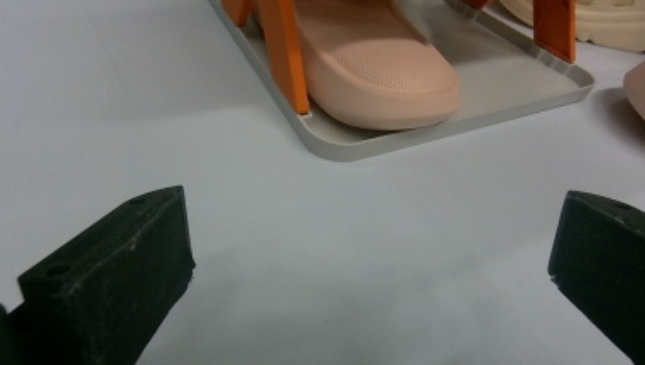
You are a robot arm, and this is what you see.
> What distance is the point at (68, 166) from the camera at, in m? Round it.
It's 0.17 metres away.
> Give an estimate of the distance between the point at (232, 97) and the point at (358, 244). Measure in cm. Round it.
roughly 12 centimetres
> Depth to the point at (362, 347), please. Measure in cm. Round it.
The depth is 13 centimetres.
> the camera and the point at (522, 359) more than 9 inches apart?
No.
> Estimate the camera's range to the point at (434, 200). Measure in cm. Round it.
It's 18 centimetres away.
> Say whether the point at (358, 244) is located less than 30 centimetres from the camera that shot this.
Yes.
